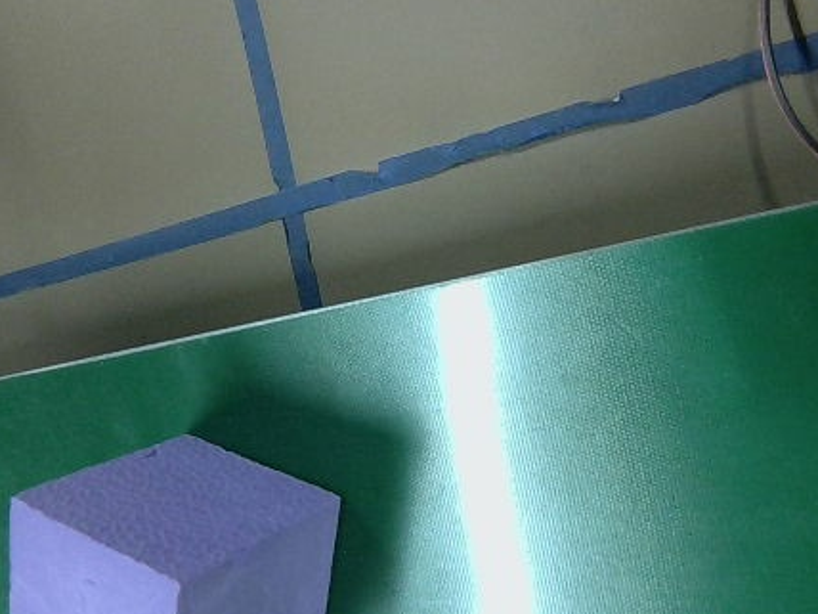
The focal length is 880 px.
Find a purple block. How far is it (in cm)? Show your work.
Pixel: (174, 551)
Edge pixels: (10, 597), (325, 597)
Size in pixels = 325 - 10 = 315 px
Physical size ≈ 8.6 cm
Distance = focal length × physical size / size in pixels = 880 × 8.6 / 315 = 24.0 cm
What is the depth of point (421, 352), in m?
0.233
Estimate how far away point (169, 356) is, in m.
0.276
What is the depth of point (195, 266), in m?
0.360
